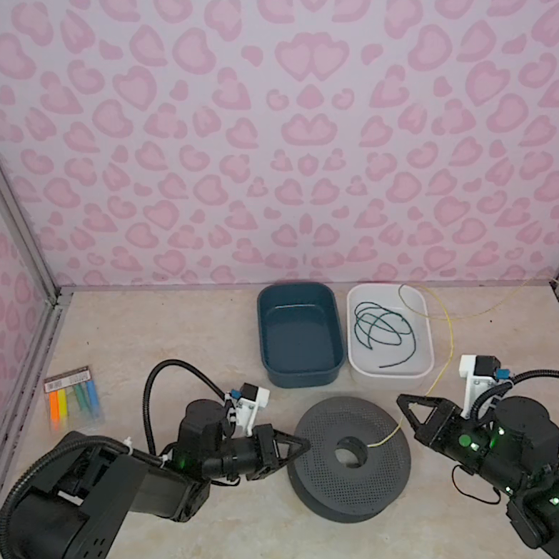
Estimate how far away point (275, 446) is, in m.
0.843
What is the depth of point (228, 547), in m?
0.861
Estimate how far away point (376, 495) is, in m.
0.849
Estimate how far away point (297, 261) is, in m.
1.225
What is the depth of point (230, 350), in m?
1.124
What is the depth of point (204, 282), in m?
1.254
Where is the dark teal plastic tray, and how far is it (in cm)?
(299, 321), 117.4 cm
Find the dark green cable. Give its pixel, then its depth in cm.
(354, 314), 113.3 cm
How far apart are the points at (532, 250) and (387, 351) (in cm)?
42.8
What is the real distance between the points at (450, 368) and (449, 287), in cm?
24.0
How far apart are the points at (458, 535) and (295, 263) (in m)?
0.657
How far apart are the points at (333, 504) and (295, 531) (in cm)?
9.2
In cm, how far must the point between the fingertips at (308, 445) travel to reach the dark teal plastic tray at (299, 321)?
36.3
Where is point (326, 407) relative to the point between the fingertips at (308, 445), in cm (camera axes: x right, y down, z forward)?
3.4, -5.7, 3.8
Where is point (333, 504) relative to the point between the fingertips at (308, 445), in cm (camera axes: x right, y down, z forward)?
3.7, 8.5, -3.7
